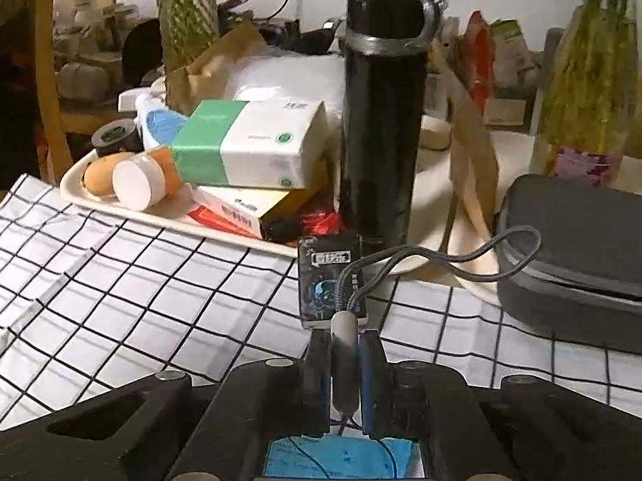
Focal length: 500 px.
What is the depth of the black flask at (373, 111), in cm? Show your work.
Actual size: about 6.0 cm
Edge pixels: (343, 109), (421, 115)
Apparent size = sqrt((421 - 343)^2 + (115 - 109)^2) = 78 px
Depth = focal length * actual size / apparent size = 500 * 6.0 / 78 = 38.5 cm
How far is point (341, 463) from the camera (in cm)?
28.3
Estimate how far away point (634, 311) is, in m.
0.308
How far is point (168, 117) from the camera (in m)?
0.573
